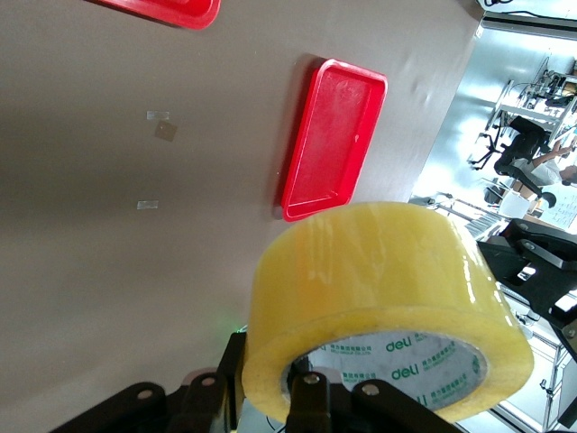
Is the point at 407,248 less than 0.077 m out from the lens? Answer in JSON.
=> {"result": false}
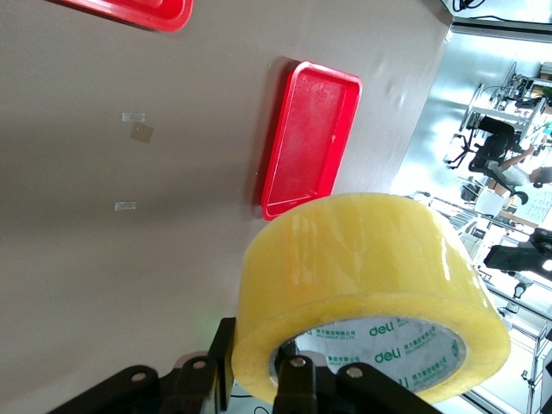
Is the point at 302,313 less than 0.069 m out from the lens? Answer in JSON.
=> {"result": false}
